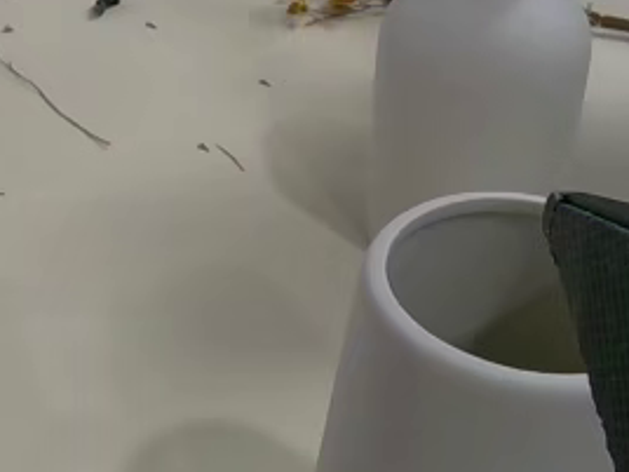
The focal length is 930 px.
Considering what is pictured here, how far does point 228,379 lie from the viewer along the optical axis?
334mm

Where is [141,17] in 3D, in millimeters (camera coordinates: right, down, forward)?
(-111, -142, 585)

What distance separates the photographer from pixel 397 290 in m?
0.189

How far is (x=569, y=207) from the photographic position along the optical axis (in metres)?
0.107

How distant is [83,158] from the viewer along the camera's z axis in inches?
17.67

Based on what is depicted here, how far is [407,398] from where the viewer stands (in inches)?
6.51

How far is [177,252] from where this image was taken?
0.390 m

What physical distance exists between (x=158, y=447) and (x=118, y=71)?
279mm

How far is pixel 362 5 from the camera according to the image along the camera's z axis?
59.8cm

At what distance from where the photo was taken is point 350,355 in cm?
18.4

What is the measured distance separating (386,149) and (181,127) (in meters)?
0.152

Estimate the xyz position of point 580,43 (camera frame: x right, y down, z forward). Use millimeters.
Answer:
(91, -67, 332)

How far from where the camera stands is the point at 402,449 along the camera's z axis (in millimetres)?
170

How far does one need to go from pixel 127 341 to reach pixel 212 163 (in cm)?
12.8

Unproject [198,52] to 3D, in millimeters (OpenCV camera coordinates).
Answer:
(-69, -109, 545)
